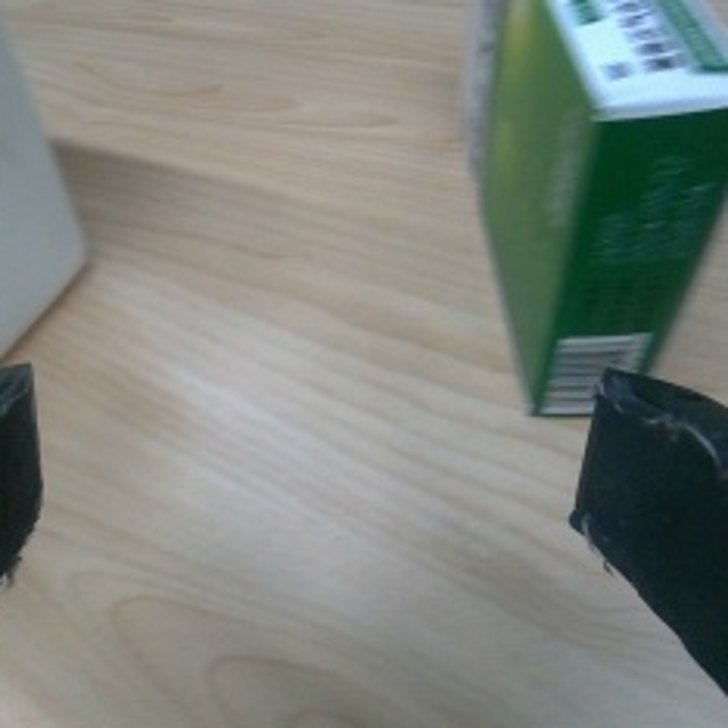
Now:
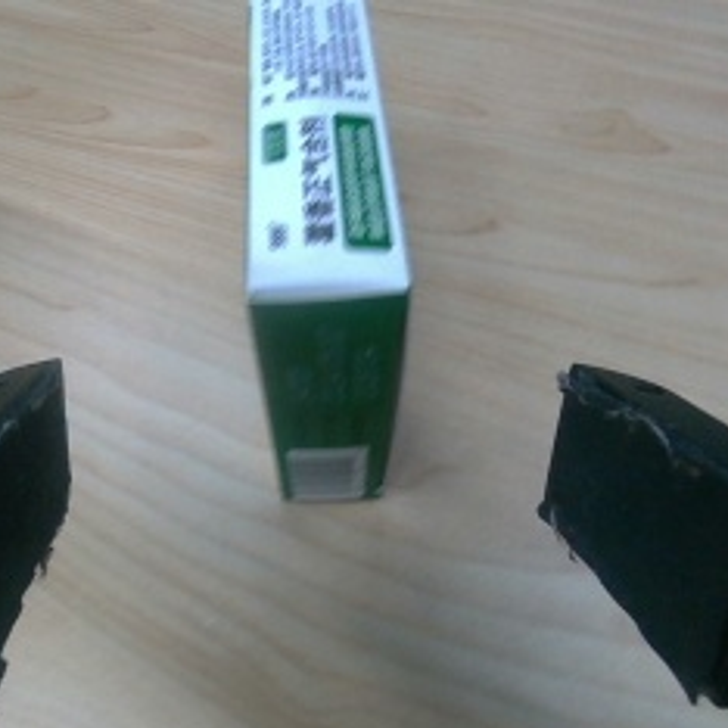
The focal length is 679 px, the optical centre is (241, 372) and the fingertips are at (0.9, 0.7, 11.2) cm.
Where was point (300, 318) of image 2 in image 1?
[643, 142]
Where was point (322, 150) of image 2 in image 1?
[640, 9]
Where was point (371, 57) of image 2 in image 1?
out of view
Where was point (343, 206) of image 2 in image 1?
[687, 43]
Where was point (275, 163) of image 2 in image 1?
[590, 24]
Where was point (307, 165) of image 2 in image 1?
[627, 21]
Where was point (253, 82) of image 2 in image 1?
out of view
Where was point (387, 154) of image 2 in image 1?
[711, 9]
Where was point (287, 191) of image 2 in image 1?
[612, 40]
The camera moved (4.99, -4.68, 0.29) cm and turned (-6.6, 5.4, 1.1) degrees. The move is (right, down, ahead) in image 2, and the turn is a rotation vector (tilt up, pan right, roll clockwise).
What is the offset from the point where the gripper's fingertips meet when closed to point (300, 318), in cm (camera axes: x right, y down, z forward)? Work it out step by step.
In image 1: (643, 142)
Lens distortion: small
Without the rotation = (643, 142) rotated by (6.6, -5.4, -1.1) degrees = (572, 58)
Disparity in x = 572 - 300 = 272 px
Pixels from centre = 572 - 241 = 331 px
Depth = (focal length * move right - pixels from centre * move ahead) / disparity = (679 * 4.99 - 331 * 0.29) / 272 = (3388.21 - 95.99) / 272 = 3292.22 / 272 = 12.1 cm
Right of the camera = (x - centre x) * depth / focal length = (300 - 241) * 12.1 / 679 = 1.1 cm
Down from the camera = (y - centre y) * depth / focal length = (318 - 372) * 12.1 / 679 = -1.0 cm
Offset = (right, down, depth) - fingertips = (1.1, -1.0, 12.1) - (0.9, 0.7, 11.2) = (0.2, -1.7, 0.9) cm
Between the fingers? maybe
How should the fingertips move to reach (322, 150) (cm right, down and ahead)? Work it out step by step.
In image 1: (640, 9)
Lens distortion: small
Without the rotation = (640, 9) rotated by (6.6, -5.4, -1.1) degrees = (575, -84)
Disparity in x = 575 - 322 = 253 px
Pixels from centre = 575 - 241 = 334 px
Depth = (focal length * move right - pixels from centre * move ahead) / disparity = (679 * 4.99 - 334 * 0.29) / 253 = (3388.21 - 96.86) / 253 = 3291.35 / 253 = 13.0 cm
Right of the camera = (x - centre x) * depth / focal length = (322 - 241) * 13.0 / 679 = 1.6 cm
Down from the camera = (y - centre y) * depth / focal length = (150 - 372) * 13.0 / 679 = -4.3 cm
Offset = (right, down, depth) - fingertips = (1.6, -4.3, 13.0) - (0.9, 0.7, 11.2) = (0.7, -5.0, 1.8) cm
Between the fingers? no
